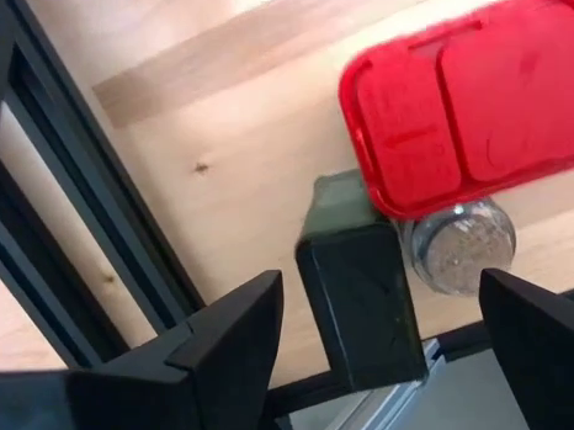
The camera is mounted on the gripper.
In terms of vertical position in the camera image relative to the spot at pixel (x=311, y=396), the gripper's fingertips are further up.
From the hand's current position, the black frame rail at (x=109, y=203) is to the left.
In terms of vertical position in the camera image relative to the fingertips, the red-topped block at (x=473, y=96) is further up.
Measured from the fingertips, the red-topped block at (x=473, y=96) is 6cm away.
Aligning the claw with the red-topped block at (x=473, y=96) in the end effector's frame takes 2cm to the right and 5cm up.
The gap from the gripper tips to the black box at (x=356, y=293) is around 2cm.
